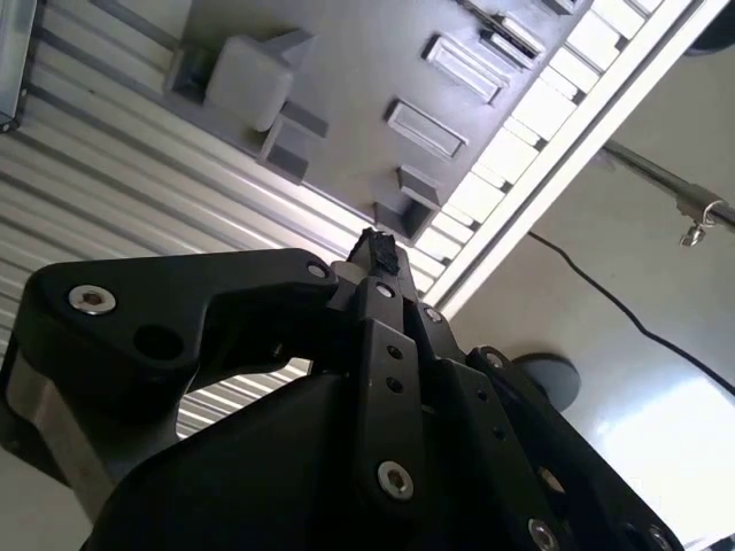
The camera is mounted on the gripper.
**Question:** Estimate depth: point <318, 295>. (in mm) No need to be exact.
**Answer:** 105 mm.

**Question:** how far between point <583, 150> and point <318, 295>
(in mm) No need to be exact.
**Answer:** 308 mm.

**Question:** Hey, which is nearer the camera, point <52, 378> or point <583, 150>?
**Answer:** Point <52, 378>.

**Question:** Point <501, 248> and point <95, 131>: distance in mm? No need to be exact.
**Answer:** 329 mm.

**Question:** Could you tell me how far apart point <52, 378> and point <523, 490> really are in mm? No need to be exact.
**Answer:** 74 mm.

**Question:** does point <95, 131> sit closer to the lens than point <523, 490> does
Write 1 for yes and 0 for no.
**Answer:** 0

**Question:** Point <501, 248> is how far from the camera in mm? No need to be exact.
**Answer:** 383 mm.

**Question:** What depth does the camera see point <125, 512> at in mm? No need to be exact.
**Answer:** 50 mm.

